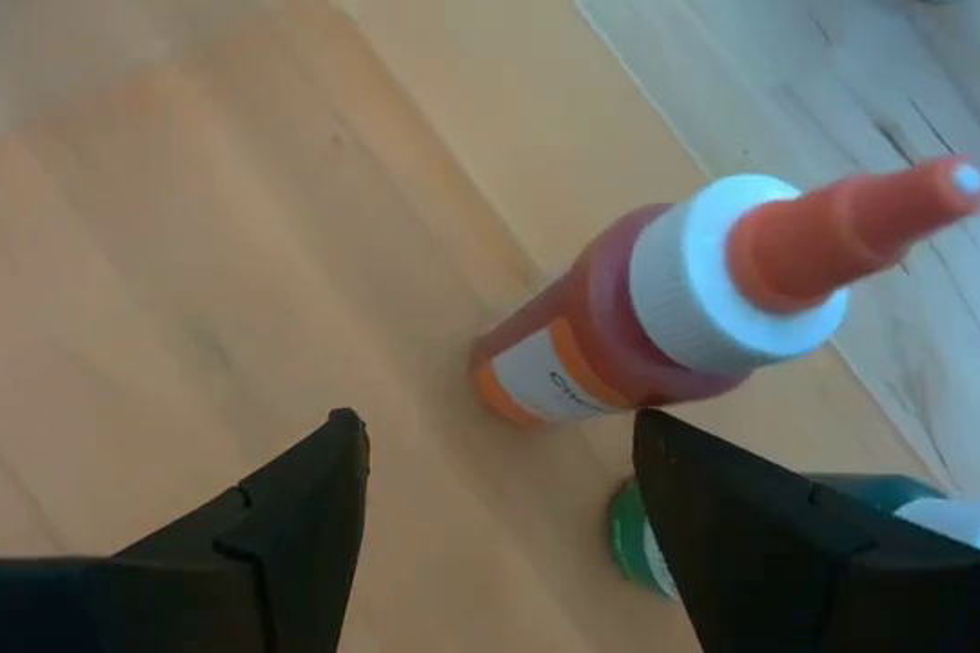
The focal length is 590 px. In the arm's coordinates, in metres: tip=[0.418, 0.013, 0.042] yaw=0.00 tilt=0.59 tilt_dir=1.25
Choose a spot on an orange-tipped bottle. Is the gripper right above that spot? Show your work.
Orange-tipped bottle: pixel (701, 296)
Where the gripper would land: (443, 436)
Gap right in the picture ≈ 0.016 m
Gap up in the picture ≈ 0.016 m
Picture right, in the arm's axes = (cos(yaw), sin(yaw)) = (cos(0.00), sin(0.00)) = (1.000, 0.000)
Picture up, in the arm's axes = (-sin(yaw), cos(yaw)) = (0.000, 1.000)
Move = gap right × picture right + gap up × picture up = 0.016 × (1.000, 0.000) + 0.016 × (0.000, 1.000) = (0.016, 0.016) m
Goal = tip + move = (0.418, 0.013) + (0.016, 0.016) = (0.434, 0.029) m
Distance to move = √(0.016² + 0.016²) = 0.023 m
Lined up (within 0.02 m)? 0.023 ≥ 0.02, so no
